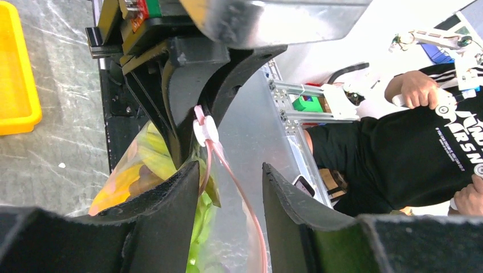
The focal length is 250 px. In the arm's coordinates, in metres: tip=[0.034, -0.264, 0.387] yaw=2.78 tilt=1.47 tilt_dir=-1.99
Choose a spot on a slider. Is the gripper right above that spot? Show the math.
Slider: pixel (205, 129)
Spot straight below the gripper: (129, 246)
Error right in the image ~ -0.020 m (as if seen from straight overhead; perspective puts the point's pixel right of the landing spot)
Error up in the image ~ 0.017 m
Image right, in the arm's axes = (cos(yaw), sin(yaw)) = (cos(2.78), sin(2.78)) = (-0.935, 0.354)
Image up, in the arm's axes = (-sin(yaw), cos(yaw)) = (-0.354, -0.935)
Move = error right * image right + error up * image up = -0.020 * (-0.935, 0.354) + 0.017 * (-0.354, -0.935) = (0.013, -0.023) m
Goal = tip + move = (0.034, -0.264) + (0.013, -0.023) = (0.047, -0.287) m
Distance to move = sqrt(0.013**2 + (-0.023)**2) = 0.026 m
Lined up (within 0.02 m)? 0.026 >= 0.02, so no
